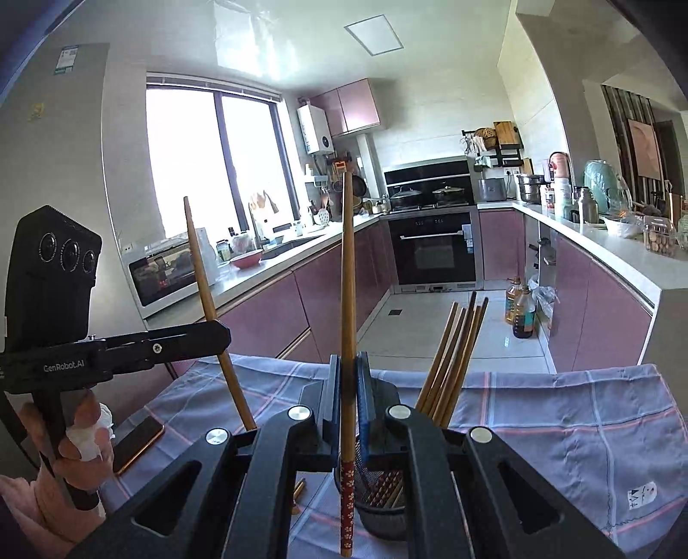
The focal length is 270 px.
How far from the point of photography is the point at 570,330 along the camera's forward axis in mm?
833

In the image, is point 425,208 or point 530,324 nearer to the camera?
point 530,324

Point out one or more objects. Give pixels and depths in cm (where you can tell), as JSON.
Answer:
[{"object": "blue-grey checked cloth", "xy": [559, 400], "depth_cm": 24.4}, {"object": "phone", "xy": [137, 443]}, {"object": "dark mesh holder", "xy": [382, 511]}]

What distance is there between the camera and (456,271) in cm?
230.0

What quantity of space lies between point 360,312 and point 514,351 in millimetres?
1158

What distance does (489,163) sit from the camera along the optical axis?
2.128m

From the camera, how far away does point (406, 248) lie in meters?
2.406

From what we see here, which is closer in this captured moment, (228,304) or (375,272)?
(228,304)

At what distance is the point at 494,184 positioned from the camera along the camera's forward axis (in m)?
1.942

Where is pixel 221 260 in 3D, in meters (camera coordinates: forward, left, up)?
(1.532, 0.783, 0.234)

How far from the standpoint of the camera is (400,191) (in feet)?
8.233

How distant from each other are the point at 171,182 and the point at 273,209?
0.703m

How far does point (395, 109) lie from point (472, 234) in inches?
64.28

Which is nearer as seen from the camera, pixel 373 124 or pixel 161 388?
pixel 161 388

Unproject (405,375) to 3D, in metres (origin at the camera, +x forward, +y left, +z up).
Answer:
(0.389, -0.093, -0.120)

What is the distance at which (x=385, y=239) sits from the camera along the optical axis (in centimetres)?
244.5

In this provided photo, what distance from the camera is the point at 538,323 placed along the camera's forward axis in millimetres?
1425

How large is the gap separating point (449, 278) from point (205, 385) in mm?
2310
